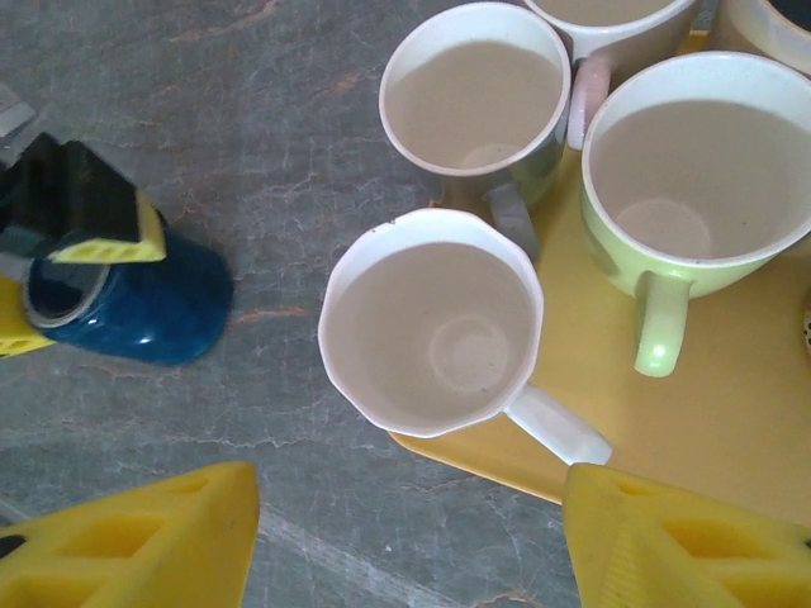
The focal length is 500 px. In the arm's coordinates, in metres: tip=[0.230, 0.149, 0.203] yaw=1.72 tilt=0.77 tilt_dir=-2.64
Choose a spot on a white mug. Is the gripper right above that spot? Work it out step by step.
White mug: pixel (431, 323)
Where the gripper would land: (520, 451)
Offset right in the picture ≈ -0.042 m
Offset up in the picture ≈ 0.067 m
Picture right, in the arm's axes = (cos(yaw), sin(yaw)) = (cos(1.72), sin(1.72)) = (-0.149, 0.989)
Picture up, in the arm's axes = (-sin(yaw), cos(yaw)) = (-0.989, -0.149)
Move = offset right × picture right + offset up × picture up = -0.042 × (-0.149, 0.989) + 0.067 × (-0.989, -0.149) = (-0.060, -0.052) m
New position = tip + move = (0.230, 0.149) + (-0.060, -0.052) = (0.170, 0.097) m
Length of the move = √((-0.060)² + (-0.052)²) = 0.079 m
Lined up (within 0.02 m)? 0.079 ≥ 0.02, so no
